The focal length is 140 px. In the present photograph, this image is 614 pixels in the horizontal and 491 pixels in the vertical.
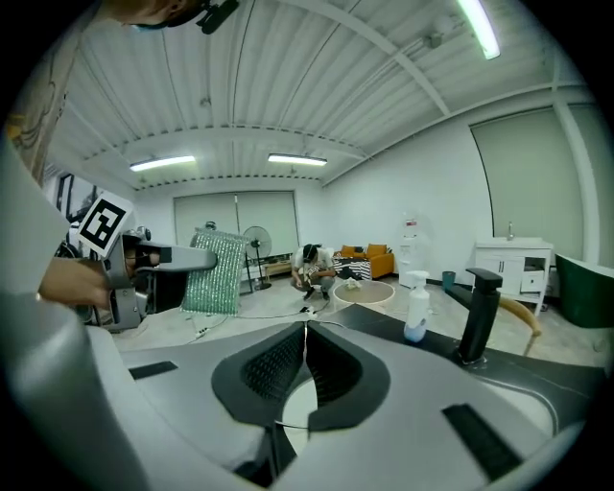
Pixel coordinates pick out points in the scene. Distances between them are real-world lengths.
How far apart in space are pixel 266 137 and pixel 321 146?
1.043 m

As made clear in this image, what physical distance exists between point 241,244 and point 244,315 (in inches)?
87.61

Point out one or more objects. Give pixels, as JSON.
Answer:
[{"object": "black tap", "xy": [477, 312]}]

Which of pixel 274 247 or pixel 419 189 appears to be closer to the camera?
pixel 419 189

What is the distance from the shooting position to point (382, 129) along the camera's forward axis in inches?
80.44

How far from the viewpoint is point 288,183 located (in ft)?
13.366

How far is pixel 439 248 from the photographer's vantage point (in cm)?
191.7

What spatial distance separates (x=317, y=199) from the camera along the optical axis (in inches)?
176.40

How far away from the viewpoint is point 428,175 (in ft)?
6.185

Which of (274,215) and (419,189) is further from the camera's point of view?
(274,215)

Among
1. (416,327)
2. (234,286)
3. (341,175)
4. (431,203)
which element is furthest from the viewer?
(341,175)

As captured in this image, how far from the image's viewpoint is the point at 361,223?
346.7 centimetres

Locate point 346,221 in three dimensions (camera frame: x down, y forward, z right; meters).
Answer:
(-0.829, 3.891, 1.080)

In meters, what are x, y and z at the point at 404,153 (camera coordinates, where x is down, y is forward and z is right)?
(-1.861, 2.155, 1.847)

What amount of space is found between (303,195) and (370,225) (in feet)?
7.373

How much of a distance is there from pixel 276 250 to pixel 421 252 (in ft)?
11.699

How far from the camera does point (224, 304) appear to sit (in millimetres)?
200

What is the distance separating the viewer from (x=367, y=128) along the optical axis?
6.735ft
